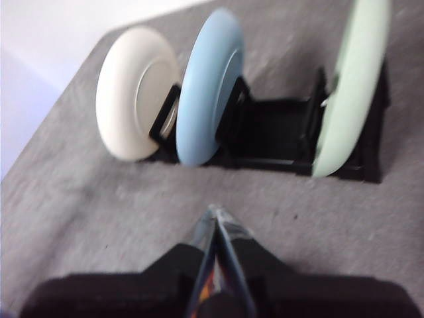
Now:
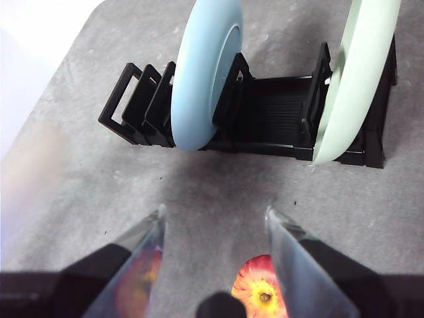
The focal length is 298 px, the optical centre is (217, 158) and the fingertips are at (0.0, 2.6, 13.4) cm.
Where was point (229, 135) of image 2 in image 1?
[231, 152]
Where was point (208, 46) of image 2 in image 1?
[212, 69]
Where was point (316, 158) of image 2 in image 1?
[314, 172]
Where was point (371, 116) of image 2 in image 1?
[366, 132]
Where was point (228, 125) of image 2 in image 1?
[230, 143]
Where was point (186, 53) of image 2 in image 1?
[191, 77]
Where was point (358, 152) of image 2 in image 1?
[355, 168]
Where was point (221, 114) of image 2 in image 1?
[223, 133]
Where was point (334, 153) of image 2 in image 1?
[331, 167]
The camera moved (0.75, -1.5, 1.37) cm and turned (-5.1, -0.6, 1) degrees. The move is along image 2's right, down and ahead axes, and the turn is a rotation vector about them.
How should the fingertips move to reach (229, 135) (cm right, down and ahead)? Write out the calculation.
Match in image 1: (231, 152)
Lens distortion: small
Without the rotation = (231, 152) rotated by (5.1, 0.6, -1) degrees = (234, 125)
Parallax in y = 125 − 135 = -10 px
Pixels from centre = 125 − 158 = -33 px
Depth = (focal length × move down − pixels from centre × move ahead) ÷ parallax = (298 × (-1.5) − (-33) × 1.37) ÷ (-10) = (-447 − (-45.21)) ÷ (-10) = -401.79 ÷ (-10) = 40.2 cm
Right of the camera = (x − centre x) × depth ÷ focal length = (229 − 217) × 40.2 ÷ 298 = 1.6 cm
Down from the camera = (y − centre y) × depth ÷ focal length = (135 − 158) × 40.2 ÷ 298 = -3.1 cm
From the fingertips = (right, down, depth) − fingertips = (1.6, -3.1, 40.2) − (0.0, 2.6, 13.4) = (1.6, -5.7, 26.8) cm
If I closed now, would that point be between the fingertips? no
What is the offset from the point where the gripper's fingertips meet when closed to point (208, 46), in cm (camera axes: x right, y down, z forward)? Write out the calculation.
Match in image 1: (212, 69)
Lens distortion: small
Without the rotation = (212, 69) rotated by (5.1, 0.6, -1) degrees = (213, 39)
Parallax in y = 39 − 46 = -7 px, too small to triangulate
Depth ≈ 27.8 cm
Right of the camera = (x − centre x) × depth ÷ focal length = (208 − 217) × 27.8 ÷ 298 = -0.8 cm
Down from the camera = (y − centre y) × depth ÷ focal length = (46 − 158) × 27.8 ÷ 298 = -10.4 cm
From the fingertips = (right, down, depth) − fingertips = (-0.8, -10.4, 27.8) − (0.0, 2.6, 13.4) = (-0.8, -13.0, 14.4) cm
If I closed now, would that point be between the fingertips? no
